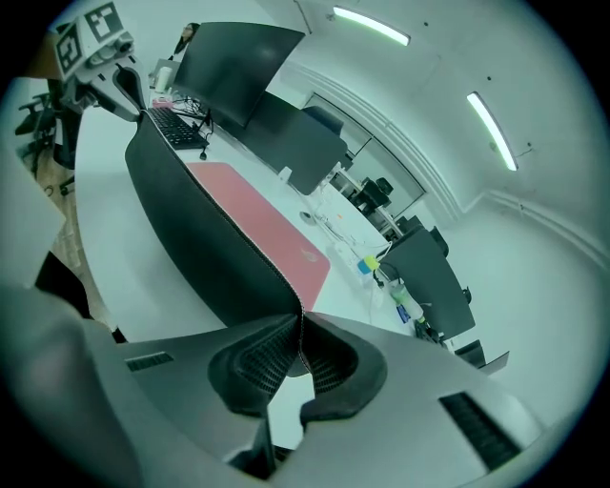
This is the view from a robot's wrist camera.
What's the distance between the surface at (332, 108) and the surface at (342, 311)? In feet, please.
14
how far away is the surface at (342, 311) from the camera in this shot
In feet, please.
1
Which sits in front relative to the camera, the surface at (371, 147) or the surface at (387, 193)?
surface at (387, 193)
How far is the surface at (351, 153) from the surface at (341, 211)? In feet, please.
10
Please compare the surface at (256, 180) and the surface at (332, 108) and say which is nearer to the camera.
surface at (256, 180)
Depth comparison between the surface at (341, 211) and the surface at (351, 153): which is farther?
surface at (351, 153)
How long would a straight line from the surface at (256, 180) to the surface at (387, 193) be? In feet, please.
8
